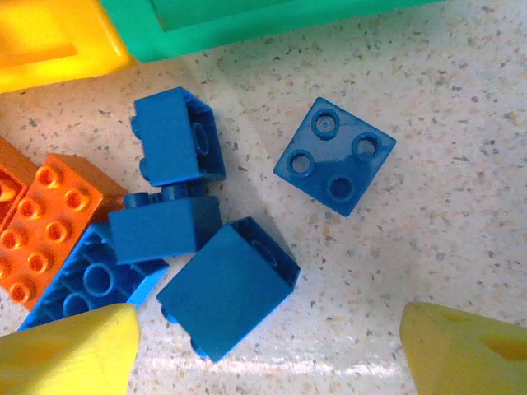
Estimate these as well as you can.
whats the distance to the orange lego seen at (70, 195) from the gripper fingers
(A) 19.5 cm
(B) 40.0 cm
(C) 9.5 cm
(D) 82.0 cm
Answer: C
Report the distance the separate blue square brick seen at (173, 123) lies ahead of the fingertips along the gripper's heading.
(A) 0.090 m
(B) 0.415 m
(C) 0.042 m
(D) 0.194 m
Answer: C
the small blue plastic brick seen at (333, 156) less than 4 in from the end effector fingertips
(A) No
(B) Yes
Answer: B
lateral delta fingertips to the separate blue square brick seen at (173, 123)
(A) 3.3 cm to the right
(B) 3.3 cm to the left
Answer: B
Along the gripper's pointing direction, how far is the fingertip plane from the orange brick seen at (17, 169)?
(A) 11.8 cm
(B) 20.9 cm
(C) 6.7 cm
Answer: C
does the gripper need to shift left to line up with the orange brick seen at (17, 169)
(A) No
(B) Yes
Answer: B
